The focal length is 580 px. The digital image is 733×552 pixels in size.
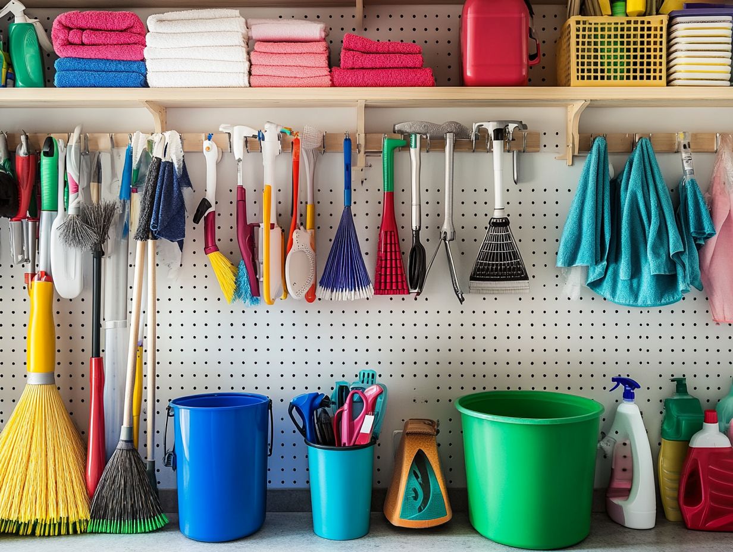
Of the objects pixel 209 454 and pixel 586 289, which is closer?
pixel 209 454

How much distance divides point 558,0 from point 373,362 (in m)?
1.18

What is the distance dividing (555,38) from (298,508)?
1562 millimetres

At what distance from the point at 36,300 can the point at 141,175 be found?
0.45m

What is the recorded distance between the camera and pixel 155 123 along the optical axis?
1.66 meters

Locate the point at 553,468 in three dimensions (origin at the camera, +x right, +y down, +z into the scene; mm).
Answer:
(443, 456, 1386)

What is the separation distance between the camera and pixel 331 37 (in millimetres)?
1716

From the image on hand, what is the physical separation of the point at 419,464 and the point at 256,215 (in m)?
0.84

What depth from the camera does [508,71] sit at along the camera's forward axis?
153 centimetres

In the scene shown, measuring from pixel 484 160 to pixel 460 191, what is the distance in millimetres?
113

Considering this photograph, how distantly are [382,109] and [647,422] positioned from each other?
119 centimetres

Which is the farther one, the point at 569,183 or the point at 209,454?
the point at 569,183

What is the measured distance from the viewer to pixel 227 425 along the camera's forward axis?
4.77ft

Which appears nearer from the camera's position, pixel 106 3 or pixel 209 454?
pixel 209 454

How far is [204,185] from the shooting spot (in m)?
1.72

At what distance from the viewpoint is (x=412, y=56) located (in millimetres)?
1555

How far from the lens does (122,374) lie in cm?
168

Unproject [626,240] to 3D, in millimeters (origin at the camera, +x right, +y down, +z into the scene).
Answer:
(708, -96, 1591)

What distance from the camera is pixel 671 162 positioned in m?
1.71

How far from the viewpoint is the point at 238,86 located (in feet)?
5.07

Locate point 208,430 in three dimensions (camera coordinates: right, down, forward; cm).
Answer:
(-39, 38, 145)
